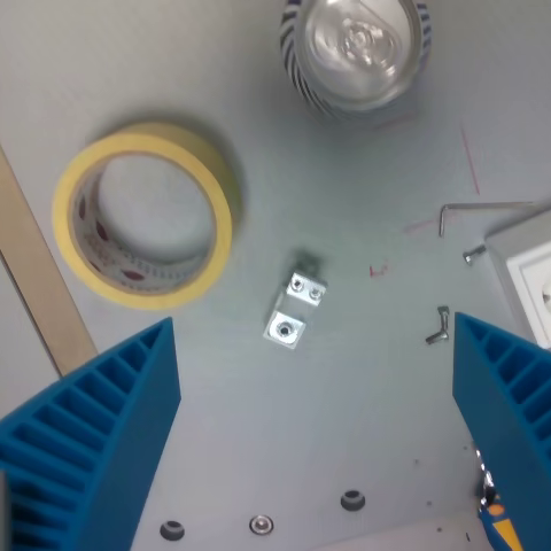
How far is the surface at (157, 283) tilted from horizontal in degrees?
87
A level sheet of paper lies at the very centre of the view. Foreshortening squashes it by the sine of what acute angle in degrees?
71
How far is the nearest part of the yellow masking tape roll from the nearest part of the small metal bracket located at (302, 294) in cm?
4.1
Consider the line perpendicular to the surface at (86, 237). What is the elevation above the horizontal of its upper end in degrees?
2
